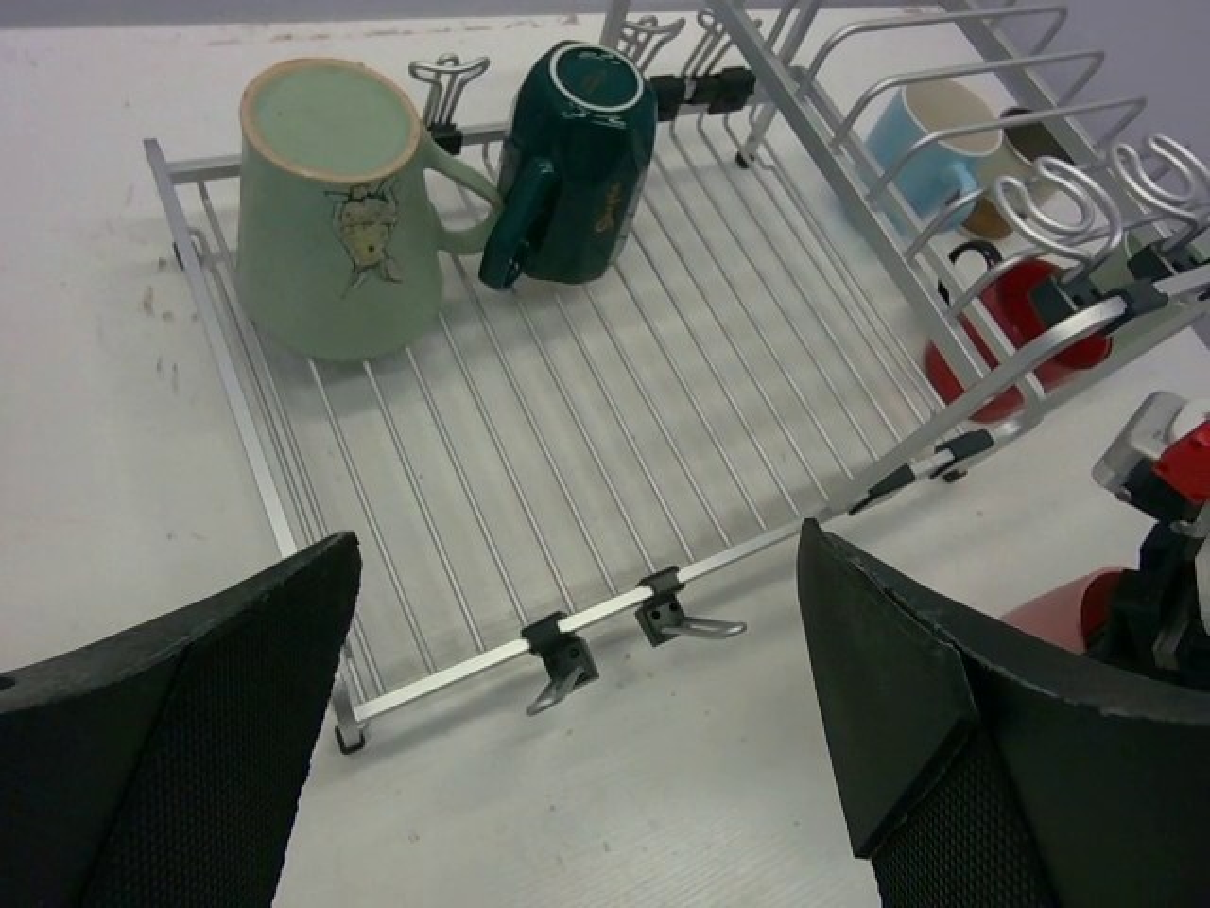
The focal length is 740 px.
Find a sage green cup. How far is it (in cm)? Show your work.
Location: (343, 231)
Opposite edges: (365, 359), (372, 71)
Apparent span = √((372 - 365)² + (359 - 71)²) = 288 px
Actual span ≈ 13.5 cm
Distance = focal length × actual span / apparent span = 740 × 13.5 / 288 = 34.7 cm
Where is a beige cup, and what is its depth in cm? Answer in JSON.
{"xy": [1027, 142], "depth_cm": 59.9}
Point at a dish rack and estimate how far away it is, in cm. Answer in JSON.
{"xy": [573, 443], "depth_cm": 44.8}
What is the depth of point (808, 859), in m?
0.380
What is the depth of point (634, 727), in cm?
38.6
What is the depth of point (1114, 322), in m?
0.244
